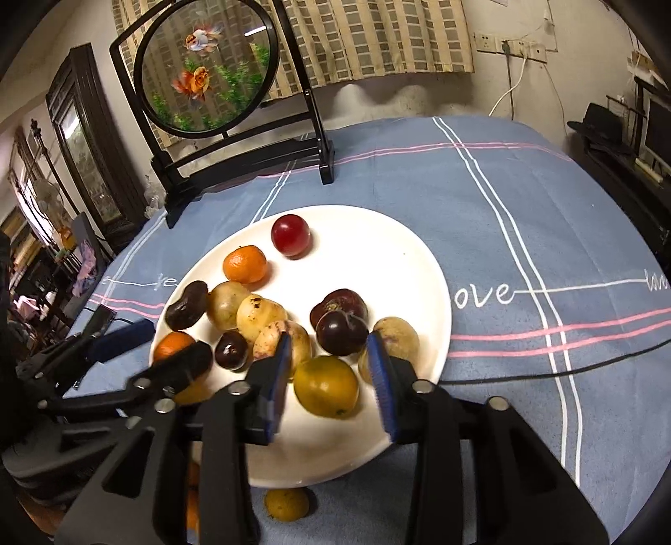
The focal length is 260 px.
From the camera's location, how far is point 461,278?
0.19 m

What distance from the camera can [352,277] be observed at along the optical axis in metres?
0.23

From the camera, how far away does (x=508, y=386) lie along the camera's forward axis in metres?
0.13

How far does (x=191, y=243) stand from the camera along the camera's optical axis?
35.6cm

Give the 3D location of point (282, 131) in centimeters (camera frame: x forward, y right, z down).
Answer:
(97.6, -21.4, -61.0)

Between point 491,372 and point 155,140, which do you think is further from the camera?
point 155,140

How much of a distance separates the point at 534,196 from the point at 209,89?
521 millimetres

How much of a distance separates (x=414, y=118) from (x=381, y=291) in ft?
1.50

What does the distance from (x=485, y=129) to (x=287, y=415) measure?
20.87 inches

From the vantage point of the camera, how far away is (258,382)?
8.2cm

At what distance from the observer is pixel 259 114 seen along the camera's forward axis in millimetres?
920

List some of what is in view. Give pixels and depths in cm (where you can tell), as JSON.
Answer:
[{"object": "white plate", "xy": [377, 260], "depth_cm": 22.6}, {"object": "dark plum", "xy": [339, 333], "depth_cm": 14.5}, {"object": "yellow-green fruit", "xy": [326, 386], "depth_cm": 13.0}, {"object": "cable", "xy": [545, 377]}, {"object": "black stand", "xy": [205, 71], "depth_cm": 30.2}, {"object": "blurred dark brown fruit", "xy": [186, 310], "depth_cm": 17.6}]

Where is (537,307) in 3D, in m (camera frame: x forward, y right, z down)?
(0.151, 0.158, 0.026)

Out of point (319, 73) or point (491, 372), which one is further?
point (319, 73)

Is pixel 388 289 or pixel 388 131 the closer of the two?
pixel 388 289

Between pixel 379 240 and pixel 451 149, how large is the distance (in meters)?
0.24

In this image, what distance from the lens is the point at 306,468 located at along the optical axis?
0.376 ft

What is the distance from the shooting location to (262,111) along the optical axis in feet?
2.97
